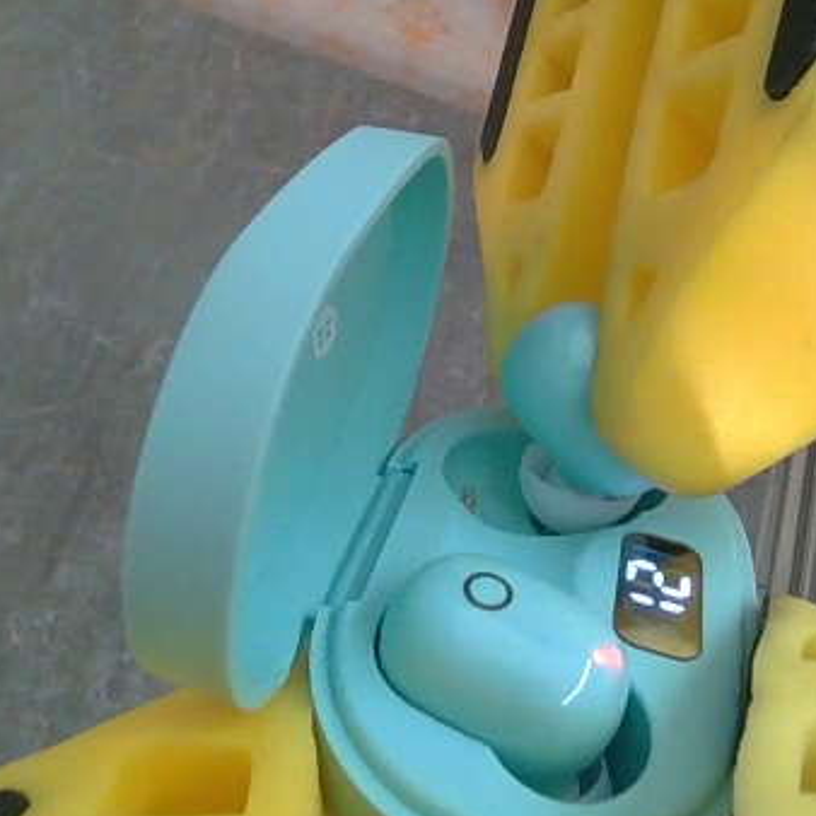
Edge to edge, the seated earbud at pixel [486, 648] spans 0.013 metres.
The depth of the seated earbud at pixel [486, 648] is 0.073 metres.
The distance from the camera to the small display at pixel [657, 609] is 0.087 metres.
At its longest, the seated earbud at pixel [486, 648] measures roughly 0.020 metres.
